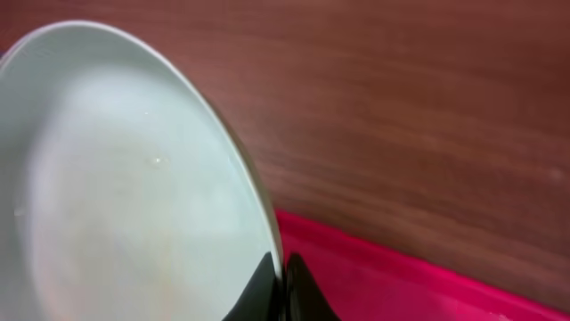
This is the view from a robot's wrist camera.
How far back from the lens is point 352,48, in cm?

Approx. 29cm.

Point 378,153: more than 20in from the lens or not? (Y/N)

N.

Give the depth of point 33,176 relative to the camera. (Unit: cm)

Approx. 15cm.

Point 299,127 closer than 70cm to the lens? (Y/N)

Y.

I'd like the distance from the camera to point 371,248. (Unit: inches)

Approx. 8in.

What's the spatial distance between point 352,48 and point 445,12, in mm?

Approx. 99mm.

